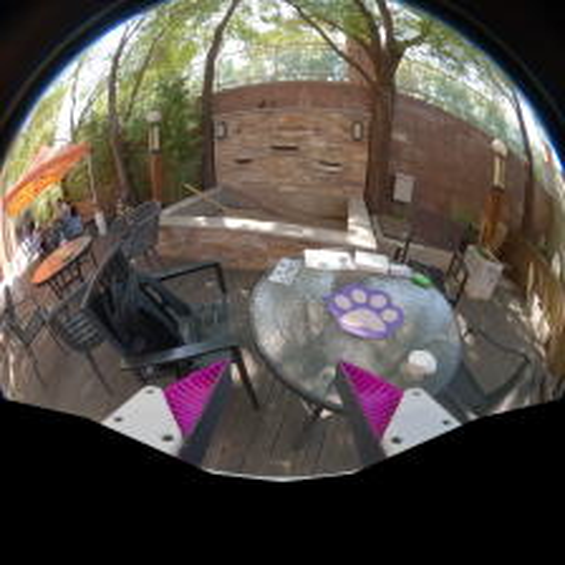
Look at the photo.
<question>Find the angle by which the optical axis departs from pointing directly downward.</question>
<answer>55 deg</answer>
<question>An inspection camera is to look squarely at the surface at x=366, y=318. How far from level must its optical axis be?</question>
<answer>89 deg</answer>
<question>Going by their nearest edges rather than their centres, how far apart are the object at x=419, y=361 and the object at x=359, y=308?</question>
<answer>9.9 cm</answer>
